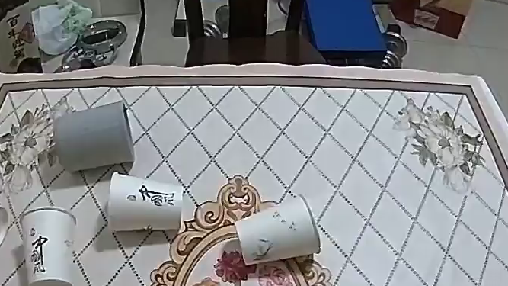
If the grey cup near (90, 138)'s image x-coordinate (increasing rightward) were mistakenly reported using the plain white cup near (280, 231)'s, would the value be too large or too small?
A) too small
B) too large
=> B) too large
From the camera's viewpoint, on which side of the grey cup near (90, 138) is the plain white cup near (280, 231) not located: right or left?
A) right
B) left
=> B) left
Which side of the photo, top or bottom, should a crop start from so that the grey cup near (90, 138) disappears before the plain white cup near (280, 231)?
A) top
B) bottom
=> A) top
